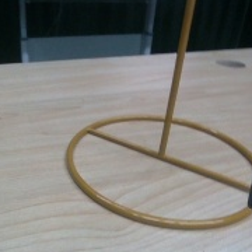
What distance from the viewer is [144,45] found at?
188.7 centimetres

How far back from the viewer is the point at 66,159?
9.89 inches

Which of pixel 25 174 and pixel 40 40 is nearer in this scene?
pixel 25 174

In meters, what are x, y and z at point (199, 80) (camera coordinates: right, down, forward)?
(0.106, -0.067, 0.475)

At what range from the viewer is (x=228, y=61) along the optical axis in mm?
590

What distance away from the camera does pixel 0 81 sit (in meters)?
0.402

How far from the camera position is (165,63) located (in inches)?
21.37

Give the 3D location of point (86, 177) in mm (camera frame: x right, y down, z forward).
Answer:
(-31, 39, 231)

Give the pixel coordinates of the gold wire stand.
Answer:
(163,153)

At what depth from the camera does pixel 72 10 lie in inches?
72.78

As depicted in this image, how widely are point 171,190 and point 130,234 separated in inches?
2.18

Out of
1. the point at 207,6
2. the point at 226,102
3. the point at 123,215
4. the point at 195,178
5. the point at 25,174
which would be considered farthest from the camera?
the point at 207,6

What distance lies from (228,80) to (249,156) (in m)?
0.231

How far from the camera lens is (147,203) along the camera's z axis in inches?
8.36

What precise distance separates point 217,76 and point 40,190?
37.4cm

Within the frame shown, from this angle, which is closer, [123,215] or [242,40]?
[123,215]

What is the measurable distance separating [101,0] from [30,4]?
17.46 inches

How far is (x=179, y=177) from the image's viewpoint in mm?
246
